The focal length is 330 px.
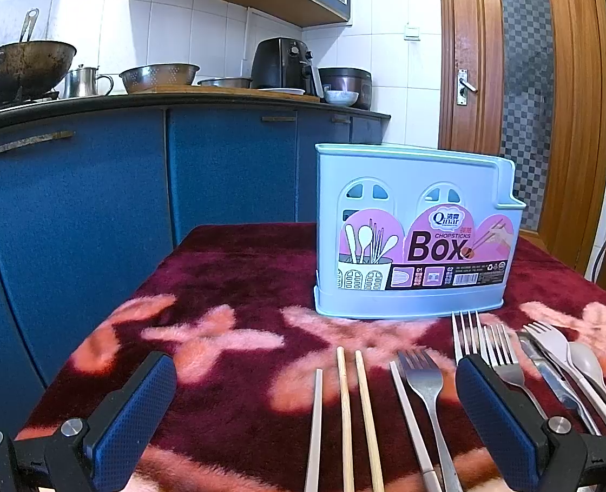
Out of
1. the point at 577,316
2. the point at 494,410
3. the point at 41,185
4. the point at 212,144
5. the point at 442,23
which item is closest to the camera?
the point at 494,410

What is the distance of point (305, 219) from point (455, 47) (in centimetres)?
112.3

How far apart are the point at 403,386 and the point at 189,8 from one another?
1435 millimetres

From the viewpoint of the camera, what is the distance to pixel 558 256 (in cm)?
127.7

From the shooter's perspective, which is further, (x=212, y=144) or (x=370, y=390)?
(x=212, y=144)

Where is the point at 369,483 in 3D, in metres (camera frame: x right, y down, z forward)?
(0.030, 0.109, 0.122)

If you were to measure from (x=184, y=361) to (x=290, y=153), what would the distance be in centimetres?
86.2

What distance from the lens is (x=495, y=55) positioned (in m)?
1.176

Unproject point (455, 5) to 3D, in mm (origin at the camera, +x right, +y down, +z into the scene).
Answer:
(717, -1190, 1179)

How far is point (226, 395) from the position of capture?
0.178m

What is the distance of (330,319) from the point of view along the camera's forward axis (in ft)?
0.878

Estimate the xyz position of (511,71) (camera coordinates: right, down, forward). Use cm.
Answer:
(95.0, -83.0, 116.4)

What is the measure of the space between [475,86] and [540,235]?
30.63 inches

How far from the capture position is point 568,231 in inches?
47.86

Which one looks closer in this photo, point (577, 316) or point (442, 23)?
point (577, 316)

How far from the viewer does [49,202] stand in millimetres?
427

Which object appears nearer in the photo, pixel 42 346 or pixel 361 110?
pixel 42 346

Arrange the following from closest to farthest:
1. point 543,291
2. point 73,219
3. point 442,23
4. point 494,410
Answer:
point 494,410, point 543,291, point 73,219, point 442,23

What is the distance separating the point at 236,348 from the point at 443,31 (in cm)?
168.7

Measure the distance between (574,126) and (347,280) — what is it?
154.8 cm

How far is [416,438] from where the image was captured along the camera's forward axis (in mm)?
141

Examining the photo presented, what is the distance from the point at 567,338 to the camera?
0.216m

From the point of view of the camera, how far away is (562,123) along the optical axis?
3.607ft
